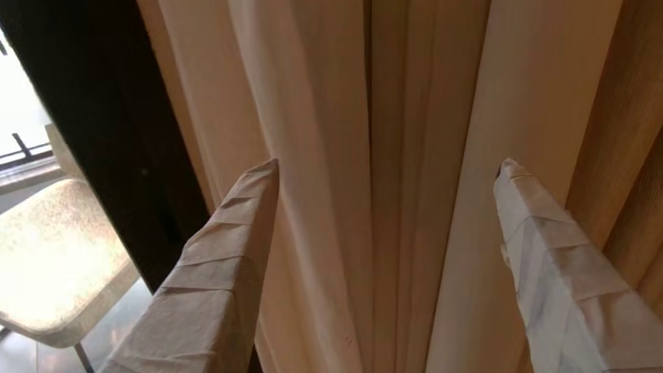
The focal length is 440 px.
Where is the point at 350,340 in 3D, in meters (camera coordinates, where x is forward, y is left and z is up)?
(0.424, -0.019, -0.151)

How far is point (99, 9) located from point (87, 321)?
1.023 metres

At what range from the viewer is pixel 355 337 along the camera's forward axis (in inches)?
16.55

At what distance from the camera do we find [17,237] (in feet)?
4.577

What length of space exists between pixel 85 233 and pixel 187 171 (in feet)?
3.601

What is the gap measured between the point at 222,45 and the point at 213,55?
1.1 cm

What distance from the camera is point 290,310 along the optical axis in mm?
490

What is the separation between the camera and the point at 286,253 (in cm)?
43.3

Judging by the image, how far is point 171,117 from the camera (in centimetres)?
45.7

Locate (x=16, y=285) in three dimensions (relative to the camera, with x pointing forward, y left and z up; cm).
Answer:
(126.8, 88.4, -28.0)

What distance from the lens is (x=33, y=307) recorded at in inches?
47.58

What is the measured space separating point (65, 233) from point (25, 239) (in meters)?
0.115

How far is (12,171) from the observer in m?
1.771

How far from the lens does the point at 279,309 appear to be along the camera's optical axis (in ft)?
1.588

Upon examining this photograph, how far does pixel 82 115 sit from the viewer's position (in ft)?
1.488

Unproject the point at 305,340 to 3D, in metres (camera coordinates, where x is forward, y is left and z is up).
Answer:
(0.526, 0.030, -0.187)
